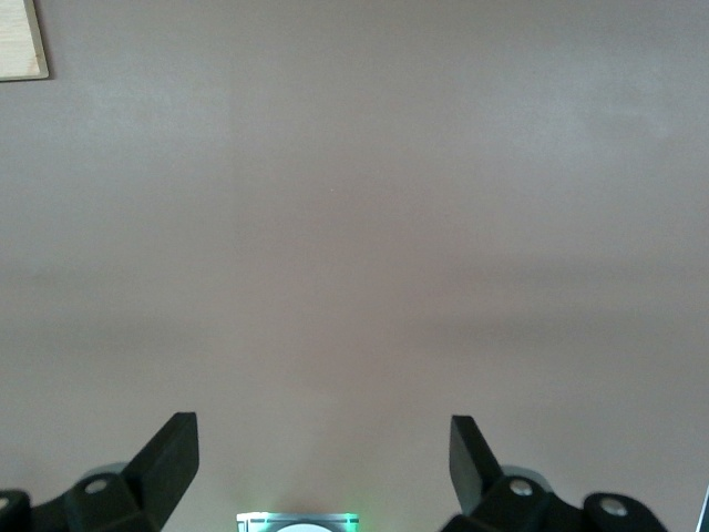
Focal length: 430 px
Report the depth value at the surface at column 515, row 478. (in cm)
approx. 10.6 cm
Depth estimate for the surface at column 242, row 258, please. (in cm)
approx. 58.7 cm
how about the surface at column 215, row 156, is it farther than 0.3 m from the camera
yes
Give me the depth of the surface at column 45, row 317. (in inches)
approx. 23.7 in
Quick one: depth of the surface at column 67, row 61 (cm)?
approx. 52.0 cm
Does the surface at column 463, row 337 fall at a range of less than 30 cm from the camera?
no
